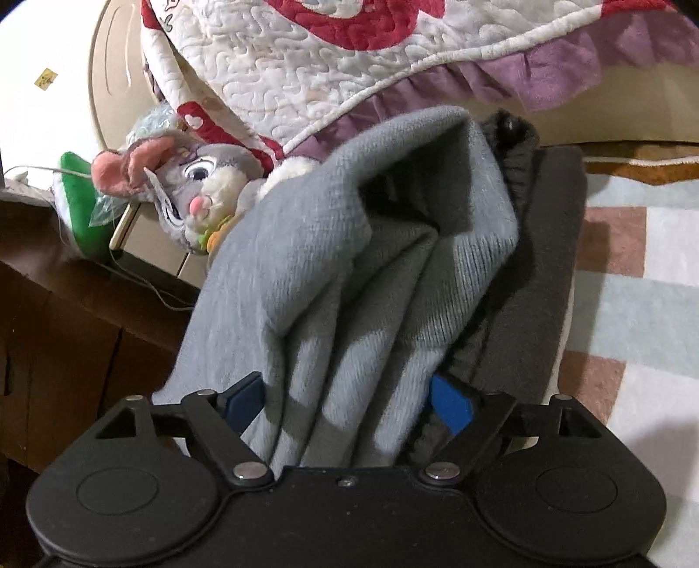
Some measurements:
Input: How far apart are the surface at (500,247) and the dark garment seen at (537,271) in real space, point to point (centimetres)?
Output: around 5.1 cm
Input: please estimate depth for the surface at (82,203)
I need it in centimetres.
Output: around 47.2 cm
Input: What's the distance to the dark garment seen at (537,271) from the camera position (centimetres)?
Output: around 14.2 cm
Input: Which has the larger depth value, the surface at (500,247) or the plush rabbit seen at (188,192)?
Output: the plush rabbit seen at (188,192)
Input: So how much further back is the surface at (123,173) than the surface at (332,29), then (centimetres)?
Output: around 18.5 cm
